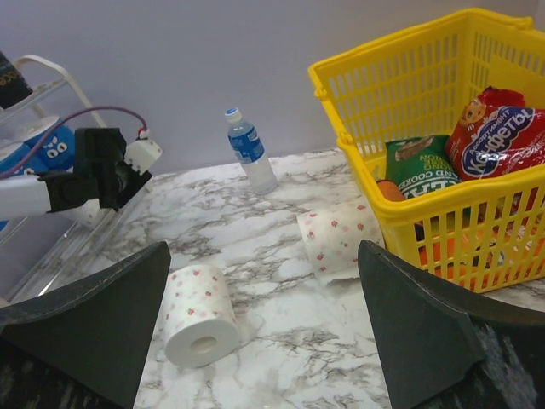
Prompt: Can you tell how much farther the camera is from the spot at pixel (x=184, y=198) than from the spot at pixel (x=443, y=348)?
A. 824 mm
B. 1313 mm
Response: A

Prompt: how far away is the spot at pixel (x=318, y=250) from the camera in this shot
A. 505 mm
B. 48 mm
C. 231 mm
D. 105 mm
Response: A

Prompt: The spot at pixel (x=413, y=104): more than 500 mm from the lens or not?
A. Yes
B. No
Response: A

